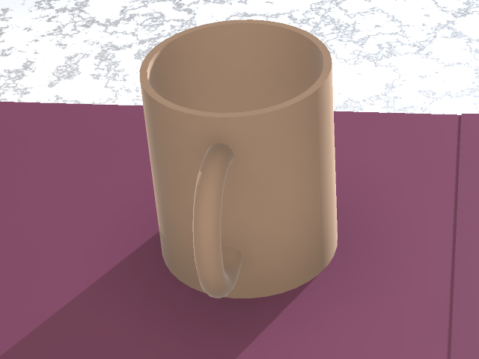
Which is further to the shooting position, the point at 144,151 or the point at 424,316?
the point at 144,151

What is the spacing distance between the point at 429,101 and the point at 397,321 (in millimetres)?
2690

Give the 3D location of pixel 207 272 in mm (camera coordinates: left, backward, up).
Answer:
(11, -463, -33)

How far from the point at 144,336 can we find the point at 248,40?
4.99 inches

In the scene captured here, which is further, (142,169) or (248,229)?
(142,169)

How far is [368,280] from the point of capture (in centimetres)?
52.0

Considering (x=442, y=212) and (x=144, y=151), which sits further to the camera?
(x=144, y=151)

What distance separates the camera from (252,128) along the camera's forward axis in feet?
1.54

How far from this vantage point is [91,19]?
142.23 inches

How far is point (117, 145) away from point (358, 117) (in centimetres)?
11.5

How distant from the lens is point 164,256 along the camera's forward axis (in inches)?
21.11

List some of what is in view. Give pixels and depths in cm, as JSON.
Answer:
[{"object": "mug", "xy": [242, 154], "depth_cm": 47.7}]

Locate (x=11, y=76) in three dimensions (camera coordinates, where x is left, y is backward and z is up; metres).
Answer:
(0.591, -3.384, 0.267)

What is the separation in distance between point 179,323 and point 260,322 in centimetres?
3.1

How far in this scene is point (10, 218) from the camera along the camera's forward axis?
57.1 cm

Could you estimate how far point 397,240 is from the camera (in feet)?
1.77

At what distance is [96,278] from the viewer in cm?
53.3

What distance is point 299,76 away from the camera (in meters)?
0.53
